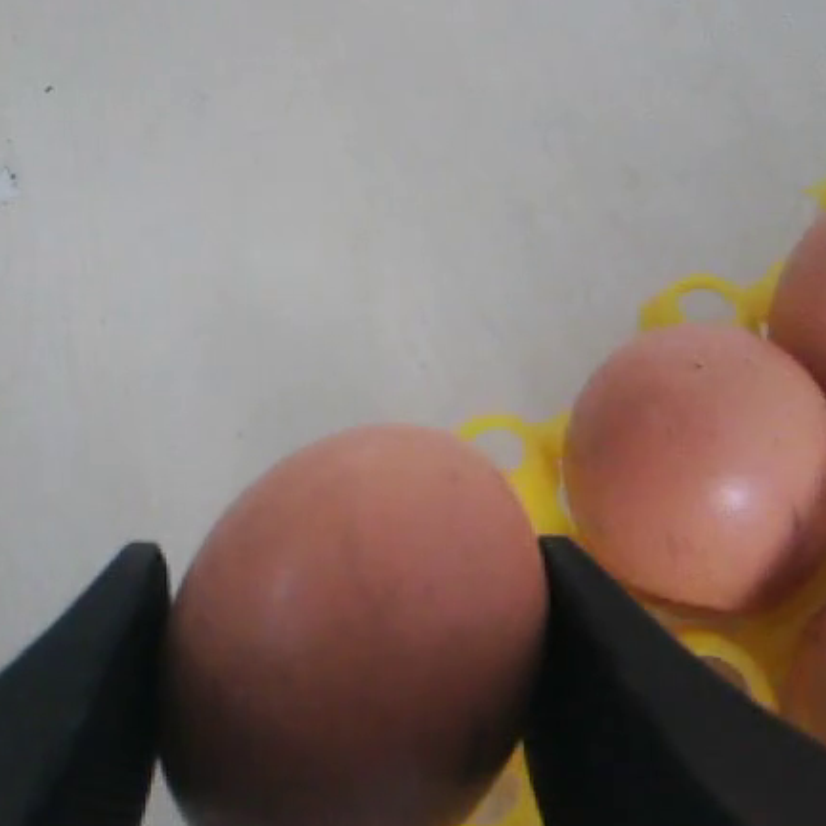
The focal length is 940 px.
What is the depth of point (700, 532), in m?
0.14
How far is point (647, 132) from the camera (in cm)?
26.6
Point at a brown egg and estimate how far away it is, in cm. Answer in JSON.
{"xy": [356, 633], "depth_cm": 9.1}
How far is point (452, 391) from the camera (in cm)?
22.6
